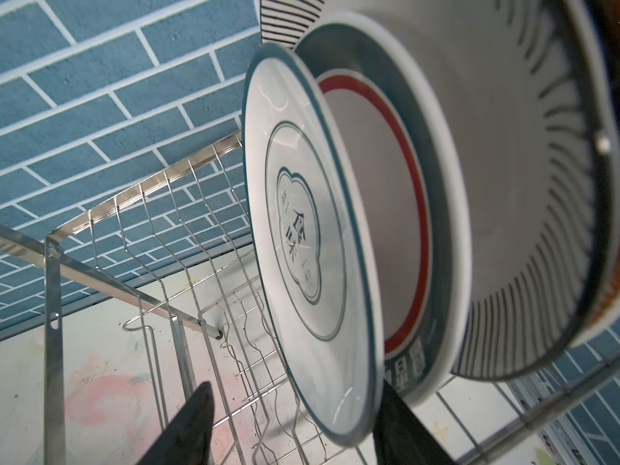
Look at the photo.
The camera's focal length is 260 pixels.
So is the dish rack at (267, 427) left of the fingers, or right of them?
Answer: The answer is left.
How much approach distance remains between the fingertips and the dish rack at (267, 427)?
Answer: About 18.7 cm along the axis.
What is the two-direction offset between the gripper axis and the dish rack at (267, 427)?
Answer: Move 3.0 cm left and 34.8 cm down.
